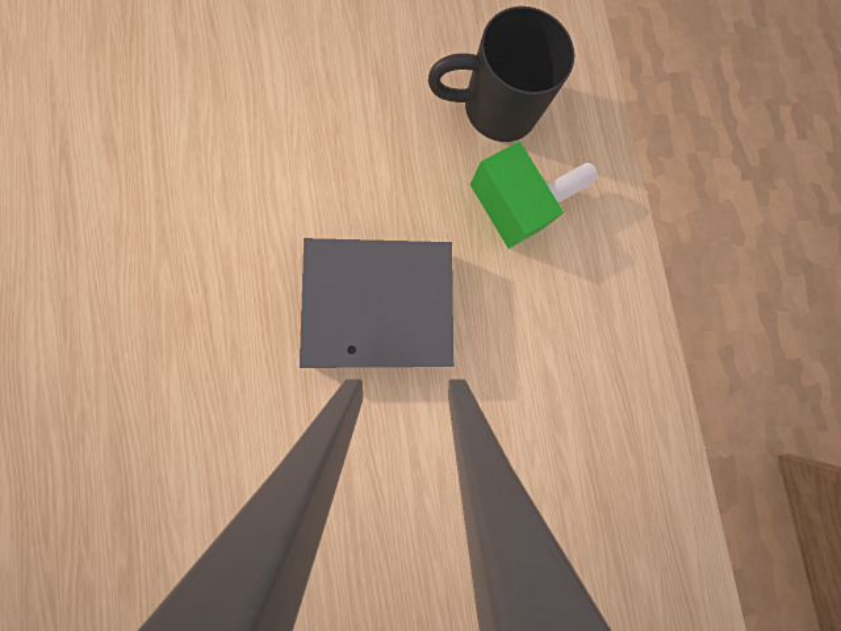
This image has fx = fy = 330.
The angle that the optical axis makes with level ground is 82 deg.
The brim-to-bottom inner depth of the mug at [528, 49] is 5.4 cm.
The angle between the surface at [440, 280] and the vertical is 90 deg.
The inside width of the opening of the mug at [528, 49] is 6.7 cm.
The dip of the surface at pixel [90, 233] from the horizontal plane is 0 deg.
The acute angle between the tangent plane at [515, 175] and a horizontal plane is 0 deg.
